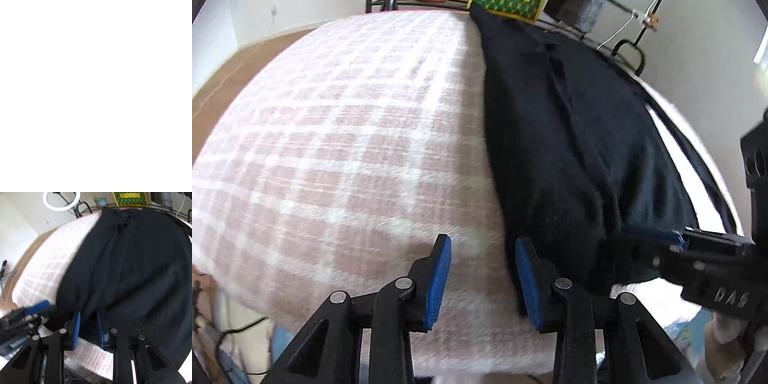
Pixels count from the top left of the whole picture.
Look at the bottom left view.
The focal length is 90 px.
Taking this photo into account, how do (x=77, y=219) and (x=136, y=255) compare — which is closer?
(x=136, y=255)

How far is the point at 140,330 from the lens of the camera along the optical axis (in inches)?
4.62

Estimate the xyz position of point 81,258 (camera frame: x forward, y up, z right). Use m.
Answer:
(0.209, 0.072, -0.034)

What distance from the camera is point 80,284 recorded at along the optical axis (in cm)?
17.5

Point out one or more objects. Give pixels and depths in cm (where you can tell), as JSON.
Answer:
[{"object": "large black knit garment", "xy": [142, 268], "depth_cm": 17.0}, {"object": "ring light", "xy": [61, 200]}]

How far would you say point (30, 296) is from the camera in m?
0.25

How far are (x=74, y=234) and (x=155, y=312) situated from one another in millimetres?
394

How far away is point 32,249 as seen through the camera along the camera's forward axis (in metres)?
1.43

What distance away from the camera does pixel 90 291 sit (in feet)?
0.54

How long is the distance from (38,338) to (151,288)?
180 millimetres

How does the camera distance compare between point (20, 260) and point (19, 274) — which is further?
point (20, 260)

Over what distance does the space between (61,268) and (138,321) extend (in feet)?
0.74

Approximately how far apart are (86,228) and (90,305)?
13.07 inches

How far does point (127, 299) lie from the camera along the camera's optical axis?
0.15 meters

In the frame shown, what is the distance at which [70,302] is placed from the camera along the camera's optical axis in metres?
0.16

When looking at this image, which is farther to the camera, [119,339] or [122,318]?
[122,318]

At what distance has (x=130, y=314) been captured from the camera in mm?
135

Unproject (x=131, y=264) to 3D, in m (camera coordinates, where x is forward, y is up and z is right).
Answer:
(0.182, 0.051, 0.078)
